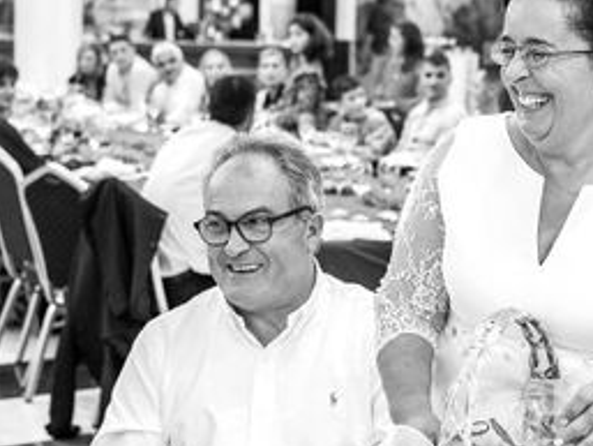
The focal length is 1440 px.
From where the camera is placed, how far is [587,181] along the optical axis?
2.51 metres

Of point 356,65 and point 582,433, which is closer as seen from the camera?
point 582,433

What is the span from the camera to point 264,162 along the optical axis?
2.54 metres

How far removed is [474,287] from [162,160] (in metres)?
3.56

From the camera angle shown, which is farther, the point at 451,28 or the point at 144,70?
the point at 451,28

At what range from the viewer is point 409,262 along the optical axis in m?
2.65

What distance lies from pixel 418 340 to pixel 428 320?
55 millimetres

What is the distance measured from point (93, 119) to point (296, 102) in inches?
59.8

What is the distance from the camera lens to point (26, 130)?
977 centimetres

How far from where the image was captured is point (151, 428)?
2547mm

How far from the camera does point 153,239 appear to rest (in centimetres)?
568

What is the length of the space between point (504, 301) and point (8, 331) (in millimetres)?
5742

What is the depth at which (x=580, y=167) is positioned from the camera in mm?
2516

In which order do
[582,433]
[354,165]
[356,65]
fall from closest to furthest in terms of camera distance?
[582,433], [354,165], [356,65]

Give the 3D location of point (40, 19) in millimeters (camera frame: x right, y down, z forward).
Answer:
(-2368, -1887, 13672)

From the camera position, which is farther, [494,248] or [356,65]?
[356,65]

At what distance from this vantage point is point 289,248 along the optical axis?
8.34 ft

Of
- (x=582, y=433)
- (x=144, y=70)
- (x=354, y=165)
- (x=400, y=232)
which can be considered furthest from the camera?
(x=144, y=70)

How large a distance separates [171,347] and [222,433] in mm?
179

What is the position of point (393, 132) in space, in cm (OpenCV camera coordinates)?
(59, -55, 878)

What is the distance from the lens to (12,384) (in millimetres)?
6674

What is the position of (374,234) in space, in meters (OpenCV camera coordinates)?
(0.31, 0.04, 5.60)

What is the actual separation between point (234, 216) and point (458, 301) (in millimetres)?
434
